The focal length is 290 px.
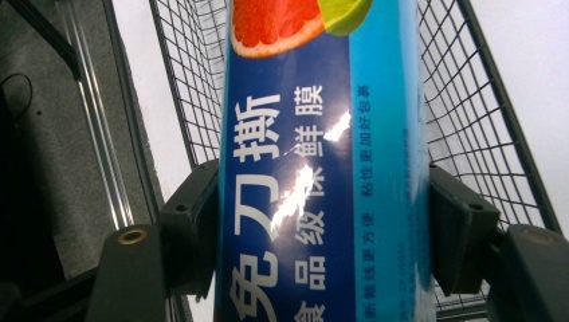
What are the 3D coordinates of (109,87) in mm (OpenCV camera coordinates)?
(-656, -275, 1083)

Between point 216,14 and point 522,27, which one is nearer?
point 522,27

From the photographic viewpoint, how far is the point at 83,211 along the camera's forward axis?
1.103 m

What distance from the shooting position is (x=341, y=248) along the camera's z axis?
6.2 cm

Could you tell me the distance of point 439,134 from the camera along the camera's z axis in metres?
0.194

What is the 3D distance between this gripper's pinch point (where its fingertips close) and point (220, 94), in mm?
151

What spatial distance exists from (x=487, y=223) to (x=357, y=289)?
35 millimetres

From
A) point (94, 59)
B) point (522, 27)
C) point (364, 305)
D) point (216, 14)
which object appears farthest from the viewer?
point (94, 59)

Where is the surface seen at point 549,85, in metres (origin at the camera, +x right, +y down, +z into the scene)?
(0.163, -0.047, 0.178)

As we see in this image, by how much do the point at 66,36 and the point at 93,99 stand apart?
0.940ft

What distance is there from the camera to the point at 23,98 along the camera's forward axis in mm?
1202

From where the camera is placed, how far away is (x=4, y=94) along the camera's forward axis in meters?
1.232

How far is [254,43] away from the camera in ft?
0.239

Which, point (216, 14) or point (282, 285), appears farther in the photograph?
point (216, 14)

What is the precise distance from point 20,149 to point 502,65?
1545 mm

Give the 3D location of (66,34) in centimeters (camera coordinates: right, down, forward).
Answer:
(-85.8, -50.0, 113.5)

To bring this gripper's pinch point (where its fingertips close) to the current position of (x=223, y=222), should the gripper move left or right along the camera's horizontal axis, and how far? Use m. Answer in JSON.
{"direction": "left", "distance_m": 0.025}

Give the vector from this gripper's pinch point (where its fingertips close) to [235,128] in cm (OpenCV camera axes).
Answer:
(-2.2, -1.6, -4.0)

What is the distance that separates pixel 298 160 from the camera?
66 mm

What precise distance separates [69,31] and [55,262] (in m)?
0.885

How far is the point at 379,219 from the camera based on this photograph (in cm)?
6.3

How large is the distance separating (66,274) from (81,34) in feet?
3.061

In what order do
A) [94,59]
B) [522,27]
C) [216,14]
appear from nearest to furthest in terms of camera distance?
[522,27], [216,14], [94,59]

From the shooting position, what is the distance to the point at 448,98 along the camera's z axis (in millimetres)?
193

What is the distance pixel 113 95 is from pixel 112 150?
0.673 feet

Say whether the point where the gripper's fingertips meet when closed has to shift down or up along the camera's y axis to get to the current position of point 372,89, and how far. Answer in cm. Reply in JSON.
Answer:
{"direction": "up", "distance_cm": 2.4}
